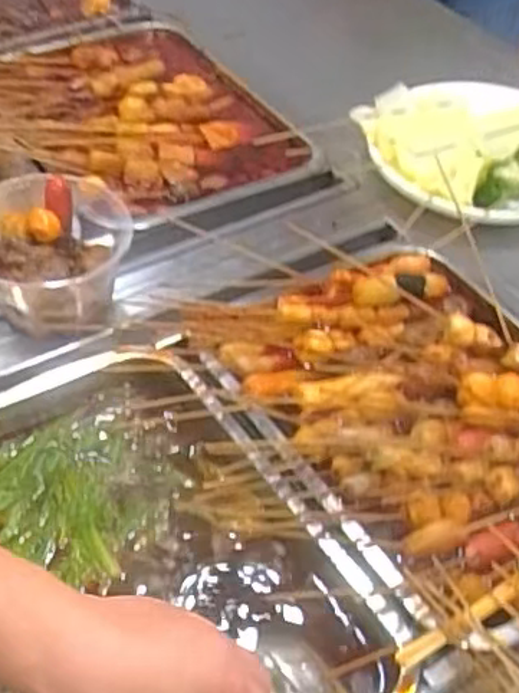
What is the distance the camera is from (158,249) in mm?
859

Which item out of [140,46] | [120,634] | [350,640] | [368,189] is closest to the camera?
[120,634]

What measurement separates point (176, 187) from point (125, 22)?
353mm

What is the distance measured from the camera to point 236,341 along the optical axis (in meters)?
0.754

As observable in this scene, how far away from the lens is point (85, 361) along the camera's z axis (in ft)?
2.360

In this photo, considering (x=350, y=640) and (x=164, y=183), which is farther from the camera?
(x=164, y=183)

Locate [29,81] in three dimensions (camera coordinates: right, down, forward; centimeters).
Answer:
(-27.8, -31.2, 106.4)

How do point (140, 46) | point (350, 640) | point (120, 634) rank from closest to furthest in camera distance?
1. point (120, 634)
2. point (350, 640)
3. point (140, 46)

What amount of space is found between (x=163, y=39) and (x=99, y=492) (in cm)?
73.0

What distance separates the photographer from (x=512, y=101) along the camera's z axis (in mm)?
1020

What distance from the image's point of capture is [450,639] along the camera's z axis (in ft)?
1.780

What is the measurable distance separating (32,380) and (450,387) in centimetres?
35.4

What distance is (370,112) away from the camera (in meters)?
0.975

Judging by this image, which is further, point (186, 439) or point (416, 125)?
point (416, 125)

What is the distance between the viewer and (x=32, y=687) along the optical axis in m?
0.338

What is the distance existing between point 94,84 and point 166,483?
58.2 centimetres

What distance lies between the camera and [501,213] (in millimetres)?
869

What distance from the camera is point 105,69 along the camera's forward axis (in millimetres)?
1107

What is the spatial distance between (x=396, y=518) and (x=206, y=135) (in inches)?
21.77

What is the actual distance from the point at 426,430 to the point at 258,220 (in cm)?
32.9

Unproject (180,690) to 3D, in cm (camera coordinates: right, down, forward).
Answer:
(-3.6, 15.7, 35.6)

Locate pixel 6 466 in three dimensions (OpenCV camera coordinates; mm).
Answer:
(-209, 101, 674)

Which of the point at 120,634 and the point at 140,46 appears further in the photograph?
the point at 140,46
